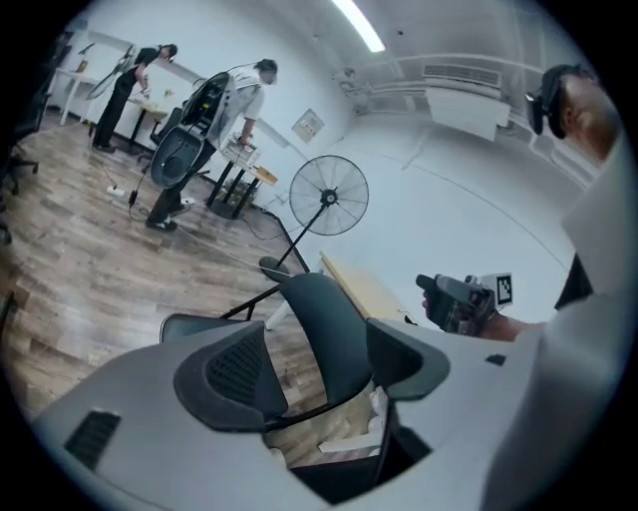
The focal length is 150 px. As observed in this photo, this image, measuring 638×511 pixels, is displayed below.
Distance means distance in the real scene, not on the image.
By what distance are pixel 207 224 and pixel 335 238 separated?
5.625ft

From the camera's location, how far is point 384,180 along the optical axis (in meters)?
1.932

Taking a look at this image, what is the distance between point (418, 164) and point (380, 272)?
1.571 meters

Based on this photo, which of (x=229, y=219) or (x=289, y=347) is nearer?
(x=289, y=347)

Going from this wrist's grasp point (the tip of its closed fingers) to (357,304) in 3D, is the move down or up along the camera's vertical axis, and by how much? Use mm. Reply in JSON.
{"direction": "down", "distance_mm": 186}

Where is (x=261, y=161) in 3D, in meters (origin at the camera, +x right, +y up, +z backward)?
(-1.091, 1.791, -2.592)

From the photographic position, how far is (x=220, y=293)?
1.040 m

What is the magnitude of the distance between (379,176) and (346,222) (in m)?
1.115

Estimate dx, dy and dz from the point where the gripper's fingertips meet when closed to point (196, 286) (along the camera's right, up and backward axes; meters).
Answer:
(-0.895, -0.202, -0.811)

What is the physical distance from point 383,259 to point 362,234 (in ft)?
1.520

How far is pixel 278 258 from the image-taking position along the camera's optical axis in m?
2.130

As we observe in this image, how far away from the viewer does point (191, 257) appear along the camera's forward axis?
3.498ft

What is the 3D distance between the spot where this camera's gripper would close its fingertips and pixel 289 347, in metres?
1.229

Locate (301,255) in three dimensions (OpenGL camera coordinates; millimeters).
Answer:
(-274, -63, -2589)

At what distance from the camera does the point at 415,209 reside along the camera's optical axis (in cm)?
155.8

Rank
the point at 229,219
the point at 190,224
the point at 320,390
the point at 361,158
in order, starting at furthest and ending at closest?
the point at 361,158 > the point at 229,219 > the point at 190,224 > the point at 320,390

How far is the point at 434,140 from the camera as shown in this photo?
5.013ft

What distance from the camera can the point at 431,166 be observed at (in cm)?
151.6

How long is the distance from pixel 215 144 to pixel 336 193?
1.177 m

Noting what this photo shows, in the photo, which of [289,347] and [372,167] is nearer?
[289,347]

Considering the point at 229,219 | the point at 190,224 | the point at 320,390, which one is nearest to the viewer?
the point at 320,390

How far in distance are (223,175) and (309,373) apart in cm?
243.7

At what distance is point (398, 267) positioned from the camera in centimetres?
153.1

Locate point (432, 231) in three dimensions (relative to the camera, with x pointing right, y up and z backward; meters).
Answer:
(1.236, 0.230, -1.383)

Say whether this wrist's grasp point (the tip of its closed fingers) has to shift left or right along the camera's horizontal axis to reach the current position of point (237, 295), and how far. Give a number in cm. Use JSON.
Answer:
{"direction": "left", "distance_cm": 67.2}

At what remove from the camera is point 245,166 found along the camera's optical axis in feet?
5.148

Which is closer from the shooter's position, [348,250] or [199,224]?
[199,224]
